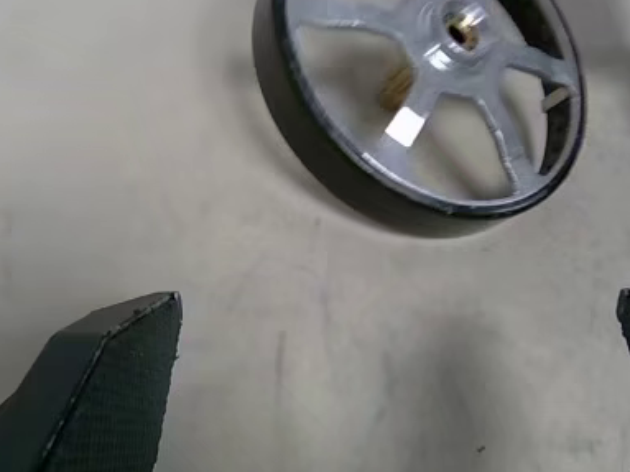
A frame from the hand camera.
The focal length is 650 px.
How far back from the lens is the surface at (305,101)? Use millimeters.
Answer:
121 millimeters
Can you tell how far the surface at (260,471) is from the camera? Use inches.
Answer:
4.3 inches
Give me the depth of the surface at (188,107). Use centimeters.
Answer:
14.4 centimeters
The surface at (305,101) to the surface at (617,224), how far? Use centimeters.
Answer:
9.1 centimeters
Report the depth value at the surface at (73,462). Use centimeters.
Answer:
6.5 centimeters
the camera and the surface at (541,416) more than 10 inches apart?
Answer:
Nope
